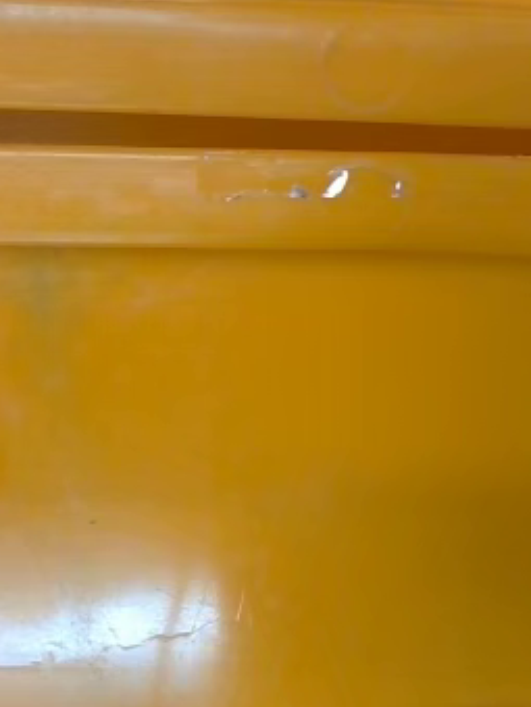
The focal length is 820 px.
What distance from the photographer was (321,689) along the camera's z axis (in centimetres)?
23.7

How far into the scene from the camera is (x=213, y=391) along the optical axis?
208 millimetres

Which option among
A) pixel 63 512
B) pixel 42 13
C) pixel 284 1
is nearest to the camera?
pixel 42 13

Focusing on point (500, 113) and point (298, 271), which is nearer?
point (500, 113)

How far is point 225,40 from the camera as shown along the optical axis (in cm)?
12.1

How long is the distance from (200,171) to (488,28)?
46 mm

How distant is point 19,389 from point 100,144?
100mm

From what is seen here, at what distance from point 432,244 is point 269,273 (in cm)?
7.3

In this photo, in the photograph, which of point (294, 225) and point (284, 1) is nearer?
point (294, 225)

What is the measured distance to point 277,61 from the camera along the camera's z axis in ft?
0.397

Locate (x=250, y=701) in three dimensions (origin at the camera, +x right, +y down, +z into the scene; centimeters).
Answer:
(-0.5, 10.5, 24.0)

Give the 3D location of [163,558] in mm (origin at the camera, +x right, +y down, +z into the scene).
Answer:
(-28, 57, 224)

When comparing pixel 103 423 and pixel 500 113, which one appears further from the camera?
pixel 103 423

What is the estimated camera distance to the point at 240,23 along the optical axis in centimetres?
12.0

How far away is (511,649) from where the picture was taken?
0.229 metres

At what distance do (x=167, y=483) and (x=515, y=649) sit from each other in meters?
0.113

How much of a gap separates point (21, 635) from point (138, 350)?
0.315 ft

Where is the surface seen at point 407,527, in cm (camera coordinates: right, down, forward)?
(3.8, 4.7, 21.7)

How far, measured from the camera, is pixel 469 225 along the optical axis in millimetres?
127

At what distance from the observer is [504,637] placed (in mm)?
227

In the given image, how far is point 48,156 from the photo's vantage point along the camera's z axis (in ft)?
0.417

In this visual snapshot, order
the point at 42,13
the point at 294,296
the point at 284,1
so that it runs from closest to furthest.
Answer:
the point at 42,13 < the point at 284,1 < the point at 294,296

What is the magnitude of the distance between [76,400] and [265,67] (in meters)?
0.114
